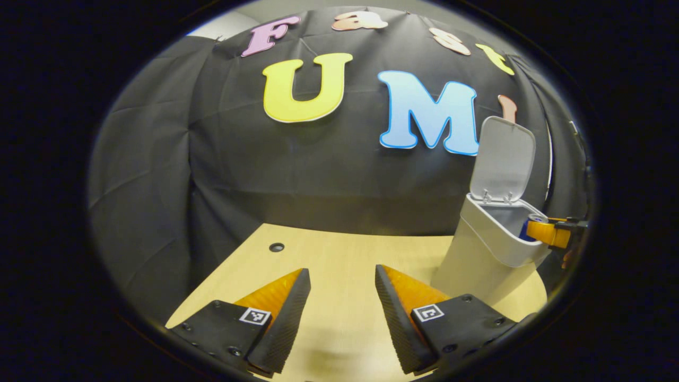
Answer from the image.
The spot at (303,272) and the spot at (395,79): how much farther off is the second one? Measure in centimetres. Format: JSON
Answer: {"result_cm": 28.3}
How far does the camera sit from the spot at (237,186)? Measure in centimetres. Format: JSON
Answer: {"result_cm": 63.1}
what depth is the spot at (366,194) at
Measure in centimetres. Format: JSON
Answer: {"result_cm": 57.8}
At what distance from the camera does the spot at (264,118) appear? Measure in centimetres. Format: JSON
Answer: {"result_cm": 51.2}
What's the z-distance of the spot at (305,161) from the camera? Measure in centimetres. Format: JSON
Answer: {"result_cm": 55.9}
